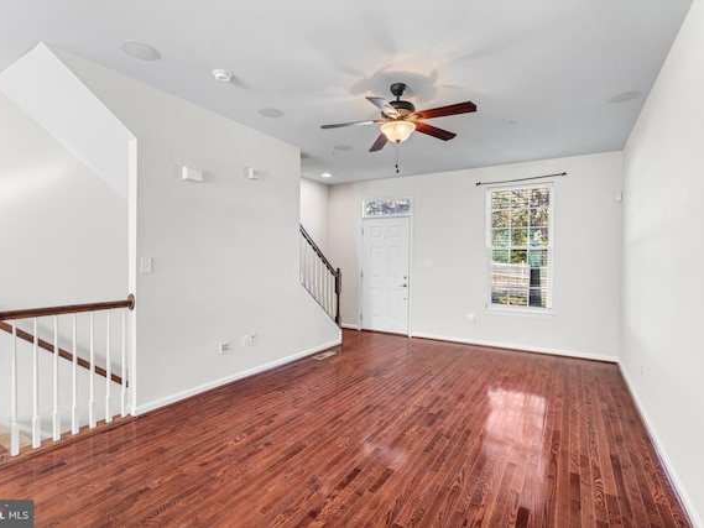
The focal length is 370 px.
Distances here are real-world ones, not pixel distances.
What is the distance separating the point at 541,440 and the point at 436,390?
1.18m

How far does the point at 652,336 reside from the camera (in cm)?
301

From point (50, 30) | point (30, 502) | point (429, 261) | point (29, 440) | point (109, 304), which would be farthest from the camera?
point (429, 261)

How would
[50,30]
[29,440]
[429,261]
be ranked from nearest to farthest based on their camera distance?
[50,30] < [29,440] < [429,261]

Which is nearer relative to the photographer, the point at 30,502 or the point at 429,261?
the point at 30,502

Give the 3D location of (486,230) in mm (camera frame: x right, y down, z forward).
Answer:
(2104, -523, 5776)

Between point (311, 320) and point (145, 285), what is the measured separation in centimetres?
240

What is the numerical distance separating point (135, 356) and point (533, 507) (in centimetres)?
307

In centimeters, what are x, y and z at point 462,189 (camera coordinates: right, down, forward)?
(178, -120, 598)

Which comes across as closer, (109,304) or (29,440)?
(109,304)

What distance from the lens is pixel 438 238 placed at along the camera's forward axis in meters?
6.18

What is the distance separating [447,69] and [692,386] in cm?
257

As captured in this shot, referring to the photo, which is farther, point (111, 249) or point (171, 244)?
point (111, 249)

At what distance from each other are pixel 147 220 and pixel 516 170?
499 cm

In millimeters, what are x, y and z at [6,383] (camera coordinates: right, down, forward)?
(-3145, 1093, 3263)

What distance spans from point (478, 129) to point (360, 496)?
12.2 ft

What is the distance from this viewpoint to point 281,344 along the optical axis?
4.60 m

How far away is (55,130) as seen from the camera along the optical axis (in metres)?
3.38

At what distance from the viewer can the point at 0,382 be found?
3.23 m

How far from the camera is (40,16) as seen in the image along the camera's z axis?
222 cm

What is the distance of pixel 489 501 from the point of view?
2.09 m

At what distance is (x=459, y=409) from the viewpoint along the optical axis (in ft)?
11.0

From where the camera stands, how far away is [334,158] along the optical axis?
17.5 feet
